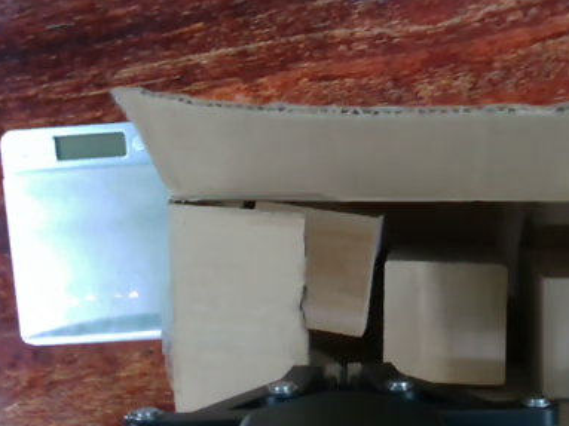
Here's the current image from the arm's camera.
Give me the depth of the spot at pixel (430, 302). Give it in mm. 320mm
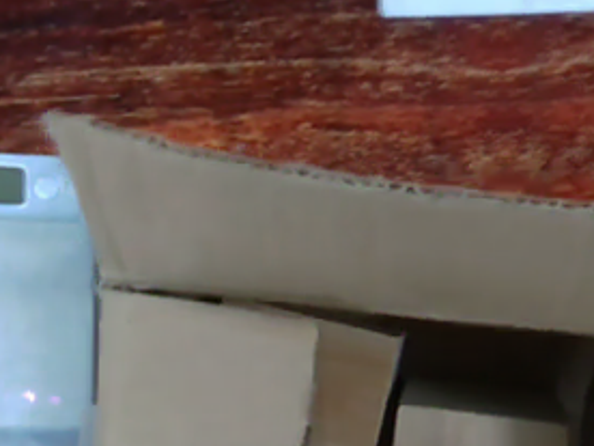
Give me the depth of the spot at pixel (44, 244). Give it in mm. 389mm
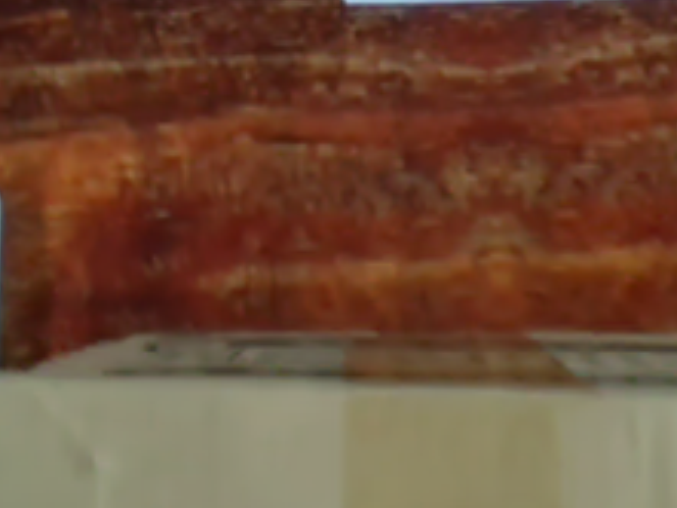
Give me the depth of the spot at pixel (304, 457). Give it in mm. 290mm
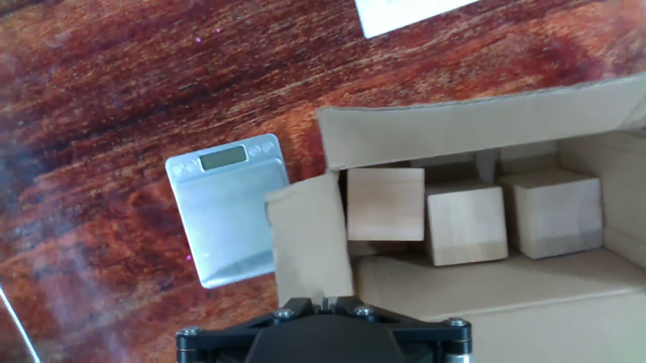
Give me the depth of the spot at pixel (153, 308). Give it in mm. 448mm
